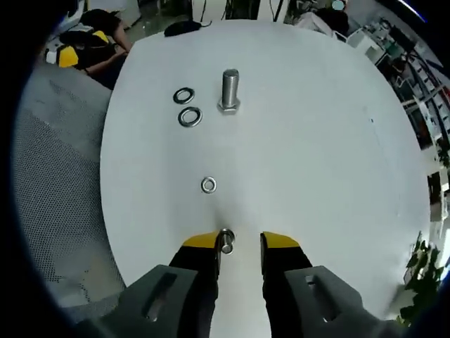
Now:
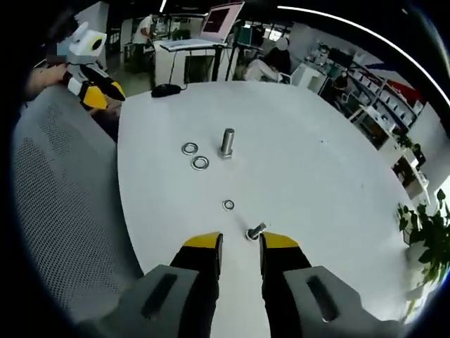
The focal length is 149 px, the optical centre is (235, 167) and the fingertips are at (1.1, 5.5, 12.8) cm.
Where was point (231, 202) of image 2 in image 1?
[212, 183]
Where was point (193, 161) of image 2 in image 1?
[182, 113]
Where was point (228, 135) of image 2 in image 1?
[228, 80]
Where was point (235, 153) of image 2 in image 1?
[243, 106]
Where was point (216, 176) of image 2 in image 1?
[205, 137]
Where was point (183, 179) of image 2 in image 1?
[166, 138]
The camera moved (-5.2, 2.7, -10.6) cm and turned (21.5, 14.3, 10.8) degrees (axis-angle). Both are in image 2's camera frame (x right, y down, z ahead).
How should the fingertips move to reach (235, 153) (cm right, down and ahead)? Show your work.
In image 1: (243, 106)
Lens distortion: small
With the camera's turn undone = (243, 106) rotated by (-21.5, -14.3, -10.8) degrees = (200, 167)
Disparity in x = 200 − 235 = -35 px
Pixels from centre = 200 − 235 = -35 px
Depth = (focal length × move right − pixels from centre × move ahead) / disparity = (149 × (-5.2) − (-35) × (-10.6)) / (-35) = (-774.8 − 371) / (-35) = -1145.8 / (-35) = 32.7 cm
Right of the camera = (x − centre x) × depth / focal length = (235 − 235) × 32.7 / 149 = 0.0 cm
Down from the camera = (y − centre y) × depth / focal length = (153 − 167) × 32.7 / 149 = -3.1 cm
From the fingertips = (right, down, depth) − fingertips = (0.0, -3.1, 32.7) − (1.1, 5.5, 12.8) = (-1.1, -8.6, 19.9) cm
Between the fingers? no
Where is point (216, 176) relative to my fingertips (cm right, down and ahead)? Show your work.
In image 1: (205, 137)
Lens distortion: small
With the camera's turn undone = (205, 137) rotated by (-21.5, -14.3, -10.8) degrees = (163, 204)
Disparity in x = 163 − 216 = -53 px
Pixels from centre = 163 − 235 = -72 px
Depth = (focal length × move right − pixels from centre × move ahead) / disparity = (149 × (-5.2) − (-72) × (-10.6)) / (-53) = (-774.8 − 763.2) / (-53) = -1538 / (-53) = 29.0 cm
Right of the camera = (x − centre x) × depth / focal length = (216 − 235) × 29.0 / 149 = -3.7 cm
Down from the camera = (y − centre y) × depth / focal length = (176 − 167) × 29.0 / 149 = 1.8 cm
From the fingertips = (right, down, depth) − fingertips = (-3.7, 1.8, 29.0) − (1.1, 5.5, 12.8) = (-4.8, -3.7, 16.2) cm
Between the fingers? no
